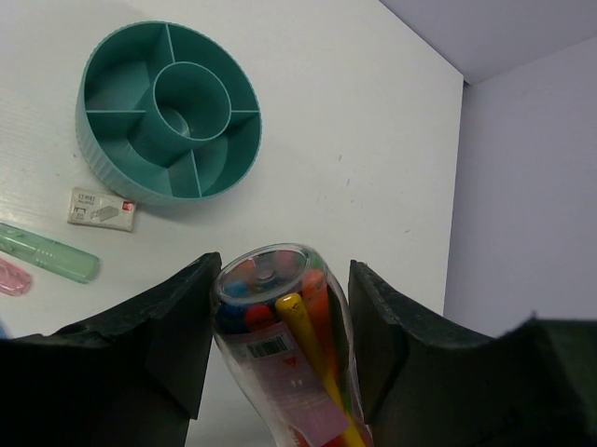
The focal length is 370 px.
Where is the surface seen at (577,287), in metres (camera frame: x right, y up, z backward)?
(0.419, -0.091, -0.543)

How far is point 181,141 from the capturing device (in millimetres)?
288

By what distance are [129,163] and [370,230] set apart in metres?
0.350

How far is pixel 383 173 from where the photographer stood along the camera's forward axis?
582 mm

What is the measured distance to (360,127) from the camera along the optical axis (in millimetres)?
558

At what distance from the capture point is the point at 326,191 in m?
0.508

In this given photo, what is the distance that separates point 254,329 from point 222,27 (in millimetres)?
422

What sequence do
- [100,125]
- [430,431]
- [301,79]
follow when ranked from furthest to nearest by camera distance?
[301,79] > [100,125] > [430,431]

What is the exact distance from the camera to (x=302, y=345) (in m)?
0.120

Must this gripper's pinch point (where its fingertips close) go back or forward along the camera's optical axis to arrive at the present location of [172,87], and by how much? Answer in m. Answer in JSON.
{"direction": "forward", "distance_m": 0.157}

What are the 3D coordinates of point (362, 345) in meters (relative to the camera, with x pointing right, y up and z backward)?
(0.020, -0.037, -0.115)

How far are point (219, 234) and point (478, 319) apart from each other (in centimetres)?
49.8

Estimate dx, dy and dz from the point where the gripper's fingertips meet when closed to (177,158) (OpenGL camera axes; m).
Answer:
(-0.102, 0.078, -0.177)

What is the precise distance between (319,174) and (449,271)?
38.0cm

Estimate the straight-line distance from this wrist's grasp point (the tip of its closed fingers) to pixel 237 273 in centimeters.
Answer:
1.9

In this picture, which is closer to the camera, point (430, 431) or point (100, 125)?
point (430, 431)

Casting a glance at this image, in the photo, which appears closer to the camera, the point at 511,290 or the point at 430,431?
the point at 430,431

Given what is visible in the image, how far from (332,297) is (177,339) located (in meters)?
0.053

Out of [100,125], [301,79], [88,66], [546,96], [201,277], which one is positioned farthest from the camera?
[546,96]

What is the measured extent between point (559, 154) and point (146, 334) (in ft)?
2.383

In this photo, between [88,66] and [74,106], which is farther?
[74,106]

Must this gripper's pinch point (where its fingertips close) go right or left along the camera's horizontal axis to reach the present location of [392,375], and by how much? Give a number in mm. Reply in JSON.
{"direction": "right", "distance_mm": 26}

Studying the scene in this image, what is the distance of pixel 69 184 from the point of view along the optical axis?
330mm

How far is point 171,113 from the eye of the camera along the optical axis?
0.360 meters

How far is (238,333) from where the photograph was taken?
0.396ft

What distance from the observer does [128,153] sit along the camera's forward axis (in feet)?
1.106

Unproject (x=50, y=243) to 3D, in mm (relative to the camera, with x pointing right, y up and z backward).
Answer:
(-212, -14, -310)
